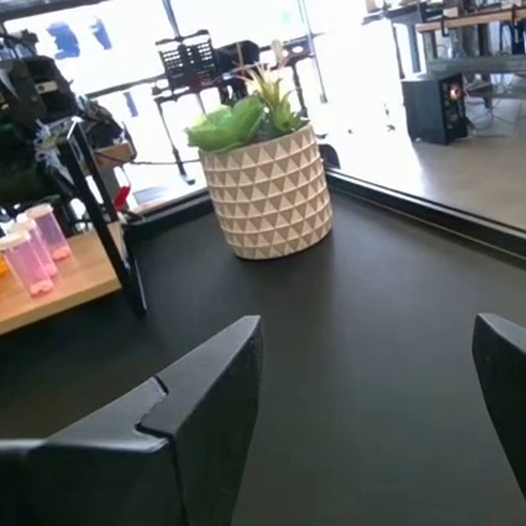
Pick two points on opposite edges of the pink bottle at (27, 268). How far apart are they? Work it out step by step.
Real size ≈ 6.4 cm
Edge pixels: (10, 233), (40, 294)
Size in the image = √((40 − 10)² + (294 − 233)²) = 68 px
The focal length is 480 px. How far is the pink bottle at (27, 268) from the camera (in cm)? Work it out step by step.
Distance = focal length × real size / size in the image = 480 × 6.4 / 68 = 45.2 cm
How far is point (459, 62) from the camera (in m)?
3.133
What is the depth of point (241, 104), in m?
0.497
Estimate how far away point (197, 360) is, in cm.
8.2
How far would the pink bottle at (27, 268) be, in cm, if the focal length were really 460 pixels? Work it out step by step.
Distance = focal length × real size / size in the image = 460 × 6.4 / 68 = 43.3 cm
